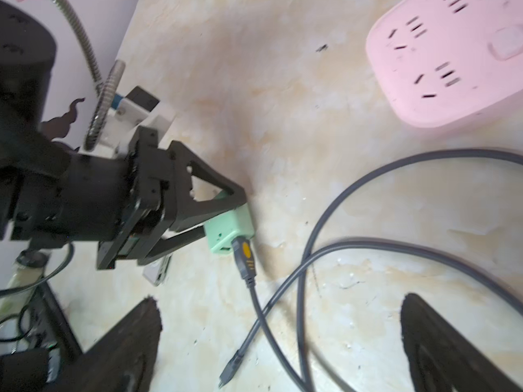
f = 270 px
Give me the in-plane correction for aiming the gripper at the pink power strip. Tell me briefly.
Correction is 11.5 centimeters right and 7.1 centimeters up.
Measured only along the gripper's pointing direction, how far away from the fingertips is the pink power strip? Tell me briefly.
11.1 centimeters ahead.
